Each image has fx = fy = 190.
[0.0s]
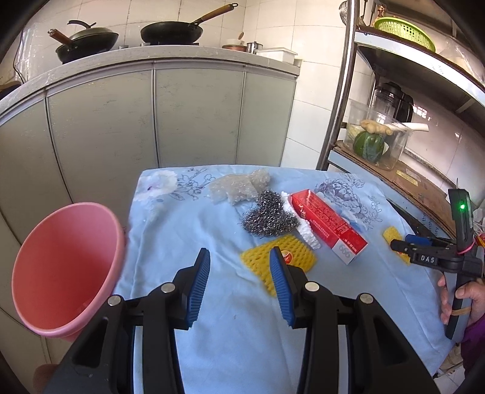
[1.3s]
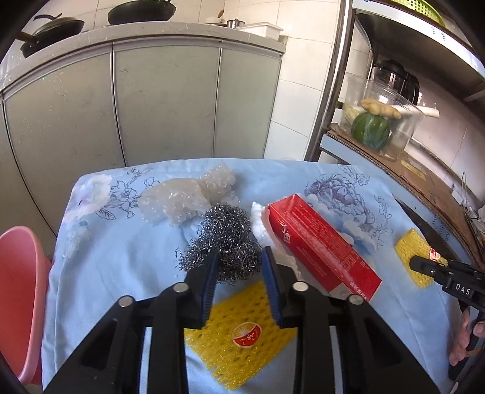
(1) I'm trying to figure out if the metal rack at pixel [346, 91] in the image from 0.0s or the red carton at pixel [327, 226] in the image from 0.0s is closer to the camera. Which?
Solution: red carton
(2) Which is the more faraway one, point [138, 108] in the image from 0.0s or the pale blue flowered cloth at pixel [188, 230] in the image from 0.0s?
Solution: point [138, 108] in the image from 0.0s
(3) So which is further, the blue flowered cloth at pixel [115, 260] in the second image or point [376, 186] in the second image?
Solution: point [376, 186] in the second image
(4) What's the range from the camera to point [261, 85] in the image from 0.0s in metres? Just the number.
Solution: 0.756
